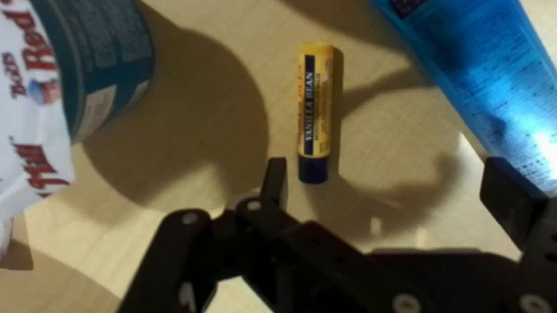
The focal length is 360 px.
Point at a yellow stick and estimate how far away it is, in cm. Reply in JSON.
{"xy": [315, 110], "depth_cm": 16.5}
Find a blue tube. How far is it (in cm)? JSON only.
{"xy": [487, 72], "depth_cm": 15.5}
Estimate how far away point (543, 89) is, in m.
0.154
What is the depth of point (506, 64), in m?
0.153
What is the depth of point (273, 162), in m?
0.148
